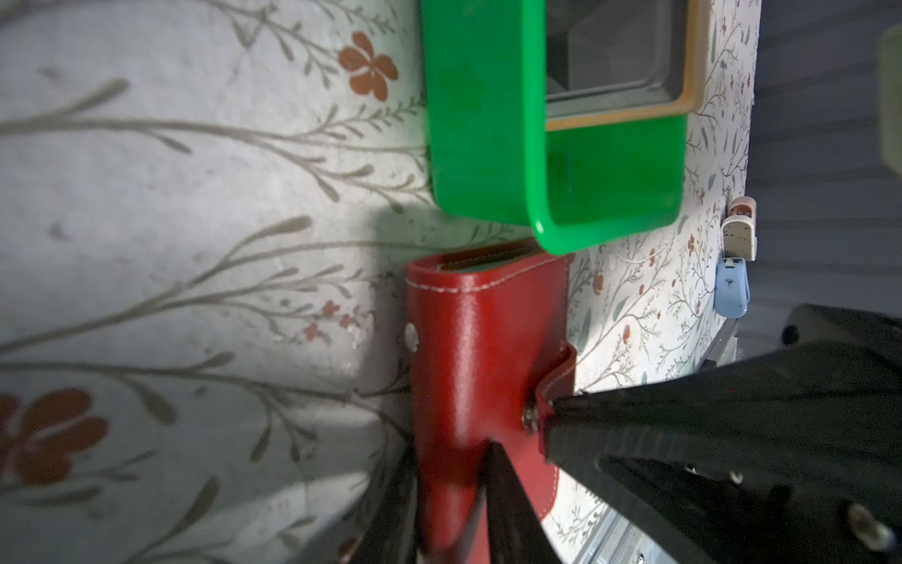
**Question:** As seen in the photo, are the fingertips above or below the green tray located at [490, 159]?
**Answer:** The fingertips appear below the green tray located at [490, 159] in the photo.

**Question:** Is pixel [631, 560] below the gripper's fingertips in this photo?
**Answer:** Yes.

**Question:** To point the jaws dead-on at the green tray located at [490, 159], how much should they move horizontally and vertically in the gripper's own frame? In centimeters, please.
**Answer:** Move the gripper 0.9 centimeters right and 7.9 centimeters up.

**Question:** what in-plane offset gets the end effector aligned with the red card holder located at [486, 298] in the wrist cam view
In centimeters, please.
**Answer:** I'd say 0.9 centimeters right and 5.2 centimeters up.

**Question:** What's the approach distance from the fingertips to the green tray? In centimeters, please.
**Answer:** It's 0.9 centimeters.

